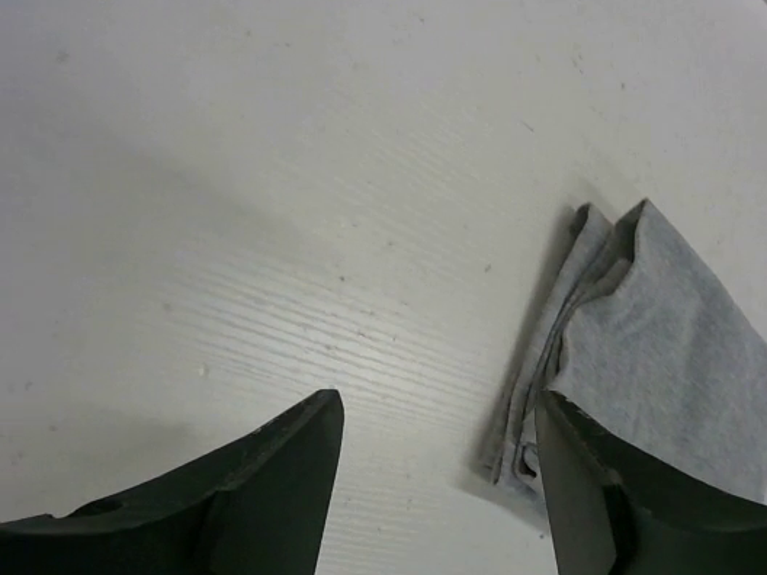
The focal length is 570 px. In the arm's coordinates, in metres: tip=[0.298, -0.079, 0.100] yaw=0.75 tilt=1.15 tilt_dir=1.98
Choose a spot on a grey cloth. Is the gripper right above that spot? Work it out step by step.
Grey cloth: pixel (641, 339)
Where the gripper would land: (306, 412)
Offset right in the image ≈ 0.183 m
Offset up in the image ≈ 0.043 m
Image right, in the arm's axes = (cos(yaw), sin(yaw)) = (cos(0.75), sin(0.75)) = (0.732, 0.682)
Image up, in the arm's axes = (-sin(yaw), cos(yaw)) = (-0.682, 0.732)
Move = offset right · image right + offset up · image up = 0.183 · (0.732, 0.682) + 0.043 · (-0.682, 0.732) = (0.105, 0.156) m
Target = tip + move = (0.298, -0.079) + (0.105, 0.156) = (0.403, 0.077) m
Length of the move = √(0.105² + 0.156²) = 0.188 m
Lined up (within 0.02 m)? 0.188 ≥ 0.02, so no
